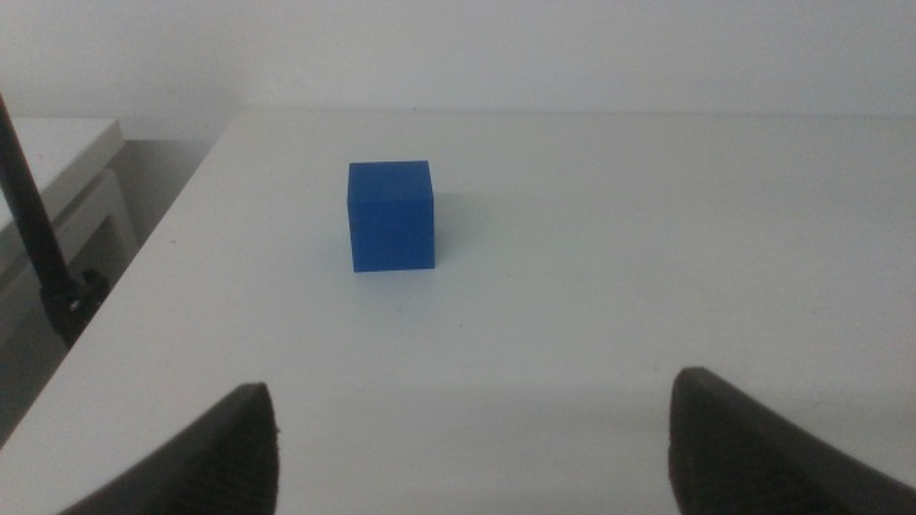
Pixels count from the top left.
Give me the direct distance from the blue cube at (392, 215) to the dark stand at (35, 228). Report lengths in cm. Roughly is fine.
roughly 25 cm
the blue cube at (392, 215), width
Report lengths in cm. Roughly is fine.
roughly 5 cm
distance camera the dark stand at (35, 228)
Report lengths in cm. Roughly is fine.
roughly 43 cm
